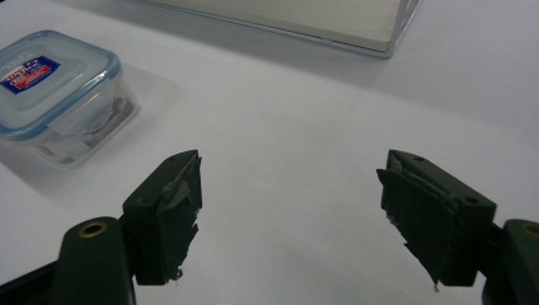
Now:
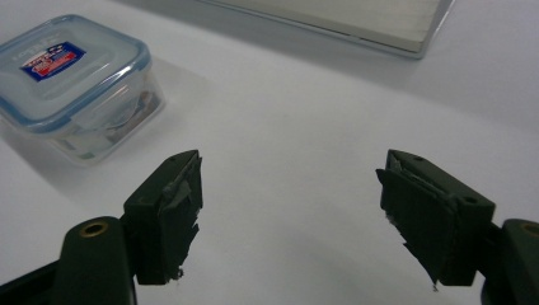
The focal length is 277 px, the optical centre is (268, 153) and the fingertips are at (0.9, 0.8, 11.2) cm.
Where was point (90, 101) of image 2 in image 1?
[65, 109]
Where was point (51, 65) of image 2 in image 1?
[28, 78]
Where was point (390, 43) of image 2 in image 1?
[360, 44]
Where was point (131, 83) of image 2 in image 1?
[104, 90]
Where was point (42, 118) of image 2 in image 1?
[21, 127]
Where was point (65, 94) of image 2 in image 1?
[42, 104]
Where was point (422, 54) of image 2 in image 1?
[390, 53]
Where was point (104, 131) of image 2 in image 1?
[81, 136]
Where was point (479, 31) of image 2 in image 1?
[443, 29]
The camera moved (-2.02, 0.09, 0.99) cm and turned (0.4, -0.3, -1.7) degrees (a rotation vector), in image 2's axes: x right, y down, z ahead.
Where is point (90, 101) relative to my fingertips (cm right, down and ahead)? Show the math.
Match in image 1: (65, 109)
Lens distortion: small
Without the rotation = (65, 109) rotated by (-0.4, 0.3, 1.7) degrees = (69, 105)
Shift in x = 69 - 90 = -21 px
Pixels from centre = 69 - 268 = -199 px
Depth = (focal length · move right - pixels from centre · move ahead) / shift = (277 · (-2.02) - (-199) · 0.99) / (-21) = (-559.54 - (-197.01)) / (-21) = -362.53 / (-21) = 17.3 cm
Right of the camera = (x - centre x) · depth / focal length = (90 - 268) · 17.3 / 277 = -11.1 cm
Down from the camera = (y - centre y) · depth / focal length = (101 - 153) · 17.3 / 277 = -3.2 cm
From the fingertips = (right, down, depth) - fingertips = (-11.1, -3.2, 17.3) - (0.9, 0.8, 11.2) = (-12.0, -4.0, 6.1) cm
Between the fingers? no
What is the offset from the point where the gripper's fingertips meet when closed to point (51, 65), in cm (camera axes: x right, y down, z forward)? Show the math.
Match in image 1: (28, 78)
Lens distortion: small
Without the rotation = (28, 78) rotated by (-0.4, 0.3, 1.7) degrees = (33, 73)
Shift in x = 33 - 51 = -18 px
Pixels from centre = 33 - 268 = -235 px
Depth = (focal length · move right - pixels from centre · move ahead) / shift = (277 · (-2.02) - (-235) · 0.99) / (-18) = (-559.54 - (-232.65)) / (-18) = -326.89 / (-18) = 18.2 cm
Right of the camera = (x - centre x) · depth / focal length = (51 - 268) · 18.2 / 277 = -14.3 cm
Down from the camera = (y - centre y) · depth / focal length = (65 - 153) · 18.2 / 277 = -5.8 cm
From the fingertips = (right, down, depth) - fingertips = (-14.3, -5.8, 18.2) - (0.9, 0.8, 11.2) = (-15.2, -6.6, 7.0) cm
Between the fingers? no
